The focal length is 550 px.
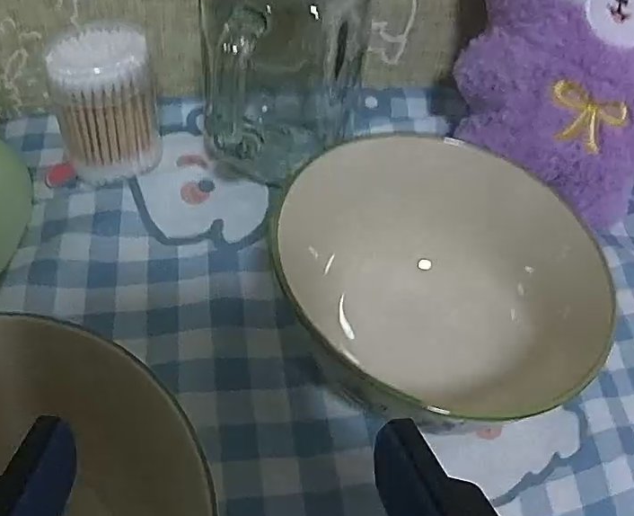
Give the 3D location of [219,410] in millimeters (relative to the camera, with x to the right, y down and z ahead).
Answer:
(-37, 59, 207)

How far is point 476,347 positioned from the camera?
213 mm

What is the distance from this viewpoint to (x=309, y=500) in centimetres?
18.8

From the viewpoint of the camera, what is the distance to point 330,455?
0.201m

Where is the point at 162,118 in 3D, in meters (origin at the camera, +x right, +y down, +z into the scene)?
(-0.091, -0.086, 0.319)

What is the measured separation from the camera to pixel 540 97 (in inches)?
10.37

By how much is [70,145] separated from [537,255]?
0.235 m

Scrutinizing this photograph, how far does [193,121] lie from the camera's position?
0.321 meters

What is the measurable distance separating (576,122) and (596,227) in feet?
0.231

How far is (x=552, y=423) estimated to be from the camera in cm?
21.8

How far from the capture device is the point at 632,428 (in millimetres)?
220

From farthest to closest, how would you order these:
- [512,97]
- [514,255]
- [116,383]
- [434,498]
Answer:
[512,97] > [514,255] > [116,383] > [434,498]

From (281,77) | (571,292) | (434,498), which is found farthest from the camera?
(281,77)

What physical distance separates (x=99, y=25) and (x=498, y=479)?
29.0cm

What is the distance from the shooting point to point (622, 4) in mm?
233

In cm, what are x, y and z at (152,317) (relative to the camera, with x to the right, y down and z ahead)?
(-7.1, 2.6, 23.1)

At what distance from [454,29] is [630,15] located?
0.128 meters

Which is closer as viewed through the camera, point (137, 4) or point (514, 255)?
point (514, 255)

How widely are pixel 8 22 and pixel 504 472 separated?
345 mm

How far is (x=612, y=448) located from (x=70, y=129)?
0.994 feet

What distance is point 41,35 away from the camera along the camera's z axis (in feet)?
0.920

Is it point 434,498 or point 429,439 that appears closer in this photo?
point 434,498

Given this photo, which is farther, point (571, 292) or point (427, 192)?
point (427, 192)
